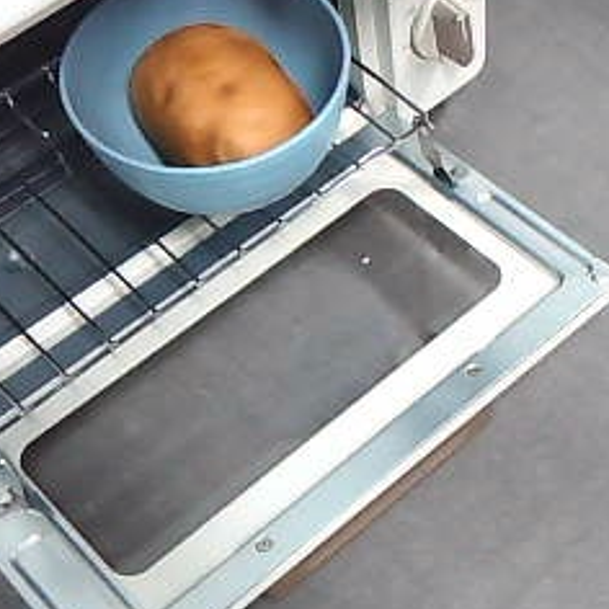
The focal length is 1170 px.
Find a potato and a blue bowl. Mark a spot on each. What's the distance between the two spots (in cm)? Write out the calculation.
Potato: at (215, 99), depth ≈ 48.2 cm
Blue bowl: at (261, 1), depth ≈ 51.9 cm
Offset across the image ≈ 5.6 cm
Depth offset = 51.9 - 48.2 = 3.7 cm
Total distance = sqrt(offset across the image^2 + depth offset^2) = sqrt(5.6^2 + 3.7^2) = 6.7 cm
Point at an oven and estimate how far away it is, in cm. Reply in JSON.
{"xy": [150, 401], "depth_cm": 57.6}
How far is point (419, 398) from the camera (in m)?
0.51
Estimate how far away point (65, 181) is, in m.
0.59
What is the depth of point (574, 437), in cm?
55.4
